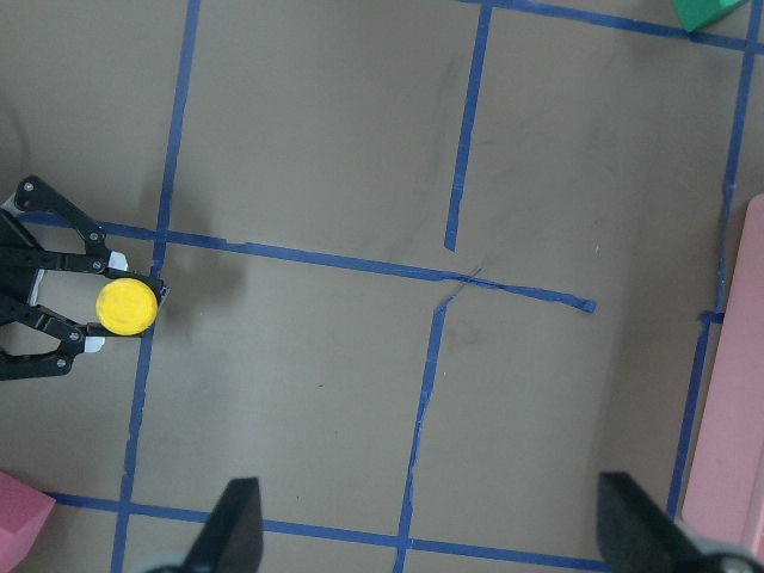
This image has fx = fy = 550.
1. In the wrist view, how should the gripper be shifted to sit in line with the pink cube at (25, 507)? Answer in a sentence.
Shift it 305mm left and 149mm down.
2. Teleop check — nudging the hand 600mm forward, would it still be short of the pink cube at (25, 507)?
No
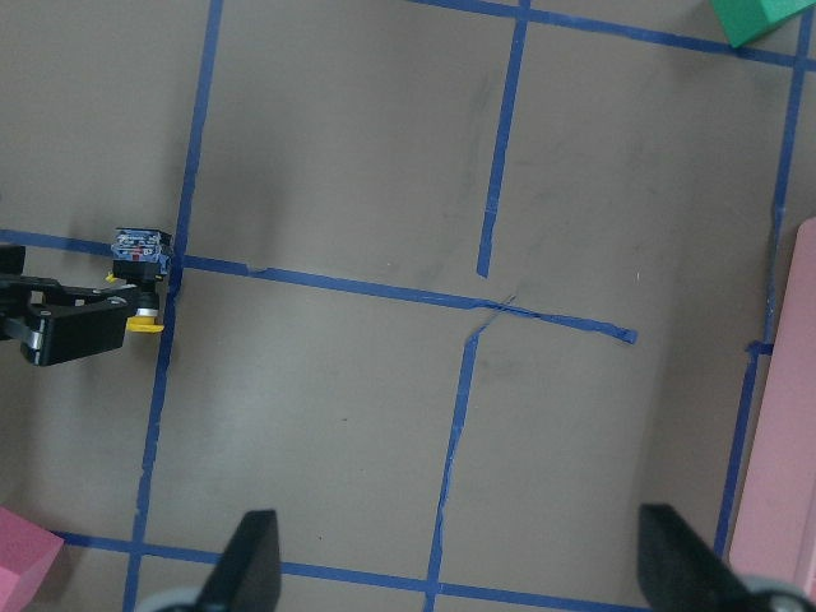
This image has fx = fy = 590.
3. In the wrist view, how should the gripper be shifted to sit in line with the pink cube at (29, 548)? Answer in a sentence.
Shift it 303mm left and 154mm down.
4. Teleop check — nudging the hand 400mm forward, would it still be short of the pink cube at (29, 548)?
No
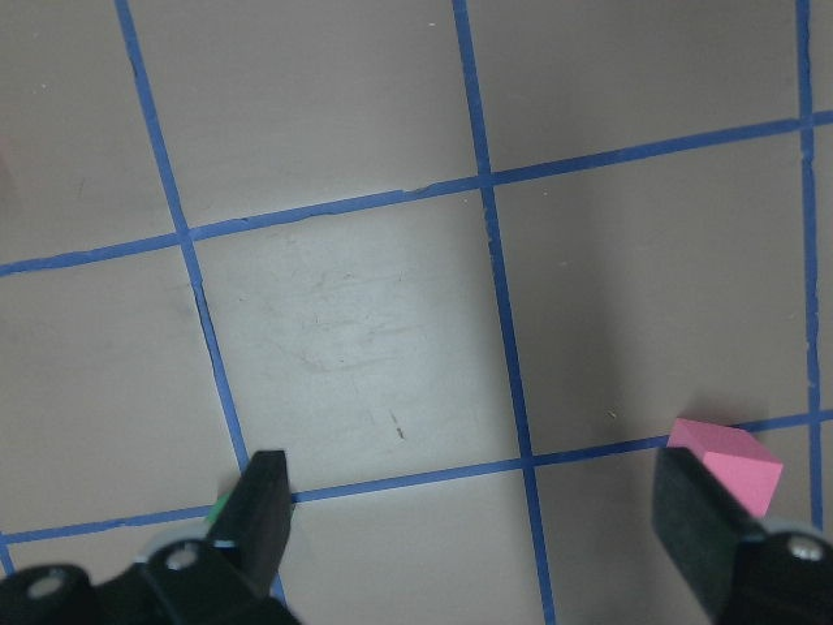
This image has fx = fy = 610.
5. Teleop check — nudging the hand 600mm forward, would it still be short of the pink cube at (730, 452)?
No
